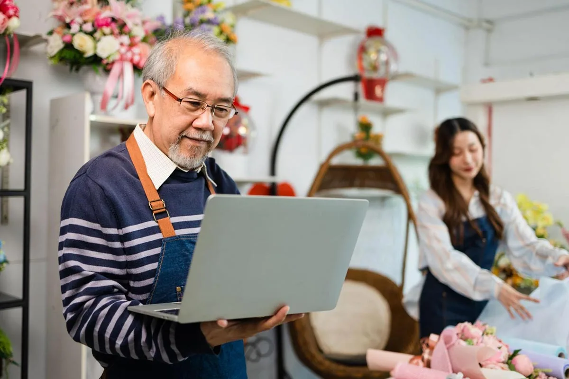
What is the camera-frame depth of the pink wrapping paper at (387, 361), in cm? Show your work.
Edge pixels: (365, 355), (408, 362)
True size across the view ≈ 14.3 cm
Size in the image = sqrt((408 - 365)^2 + (362 - 355)^2) = 44 px
Focal length ≈ 590 px
Depth = focal length * true size / size in the image = 590 * 14.3 / 44 = 191.8 cm
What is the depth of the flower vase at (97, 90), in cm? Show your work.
Edge pixels: (81, 69), (132, 119)
True size across the view ≈ 27.2 cm
Size in the image = sqrt((132 - 81)^2 + (119 - 69)^2) = 71 px
Depth = focal length * true size / size in the image = 590 * 27.2 / 71 = 226.0 cm
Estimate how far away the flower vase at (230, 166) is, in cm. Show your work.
Edge pixels: (211, 156), (248, 156)
True size across the view ≈ 17.2 cm
Size in the image = 248 - 211 = 37 px
Depth = focal length * true size / size in the image = 590 * 17.2 / 37 = 274.3 cm
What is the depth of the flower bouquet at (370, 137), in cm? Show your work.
Edge pixels: (368, 118), (358, 158)
True size across the view ≈ 25.7 cm
Size in the image = sqrt((368 - 358)^2 + (158 - 118)^2) = 41 px
Depth = focal length * true size / size in the image = 590 * 25.7 / 41 = 369.8 cm
